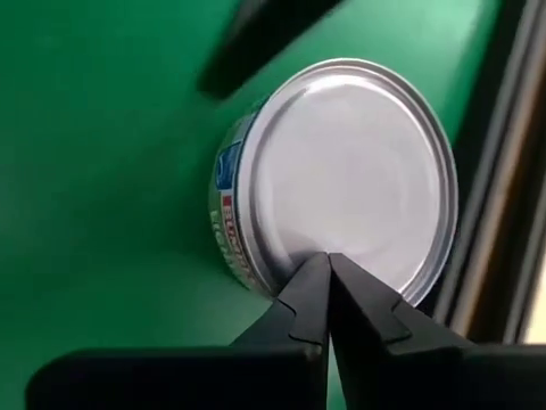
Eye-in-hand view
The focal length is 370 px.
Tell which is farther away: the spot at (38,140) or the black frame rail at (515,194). the black frame rail at (515,194)
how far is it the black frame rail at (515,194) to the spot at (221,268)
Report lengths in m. 0.188 m
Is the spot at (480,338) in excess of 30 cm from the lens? no
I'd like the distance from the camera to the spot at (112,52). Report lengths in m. 0.118 m
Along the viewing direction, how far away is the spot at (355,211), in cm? 12.0 cm
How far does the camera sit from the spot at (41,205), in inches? 4.3 in
